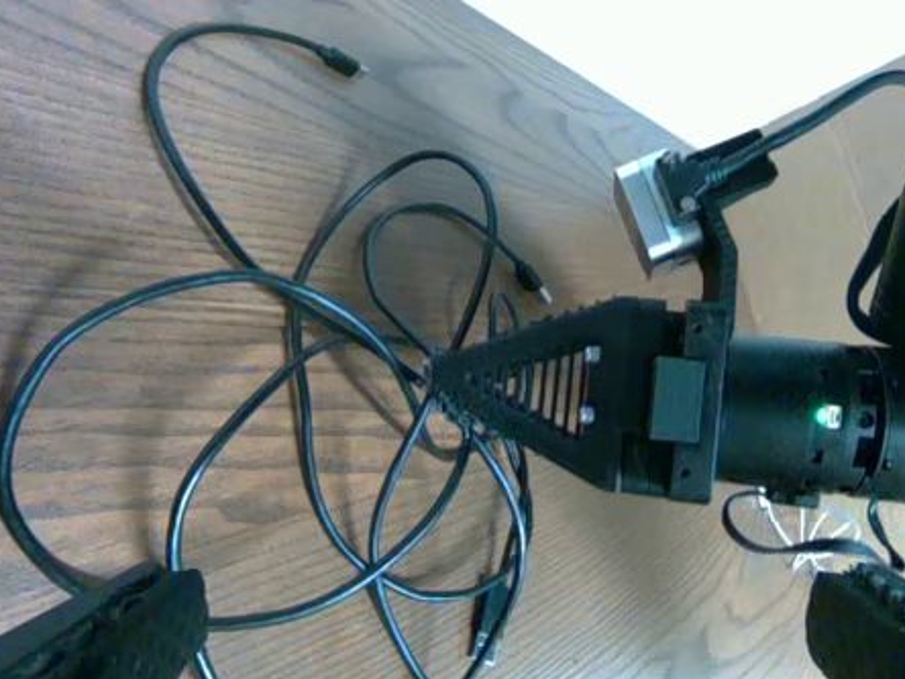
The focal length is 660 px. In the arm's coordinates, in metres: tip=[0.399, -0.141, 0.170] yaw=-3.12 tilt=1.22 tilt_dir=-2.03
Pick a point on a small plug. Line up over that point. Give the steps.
Small plug: pixel (533, 284)
Spot straight below the gripper: (27, 671)
Error right in the picture ~ 0.227 m
Error up in the picture ~ 0.270 m
Picture right, in the arm's axes = (cos(yaw), sin(yaw)) = (cos(-3.12), sin(-3.12)) = (-1.000, -0.022)
Picture up, in the arm's axes = (-sin(yaw), cos(yaw)) = (0.022, -1.000)
Move = error right * picture right + error up * picture up = 0.227 * (-1.000, -0.022) + 0.270 * (0.022, -1.000) = (-0.221, -0.275) m
Target = tip + move = (0.399, -0.141) + (-0.221, -0.275) = (0.178, -0.416) m
Distance to move = sqrt((-0.221)**2 + (-0.275)**2) = 0.353 m
Lined up before the move (within 0.02 m)? 0.353 >= 0.02, so no
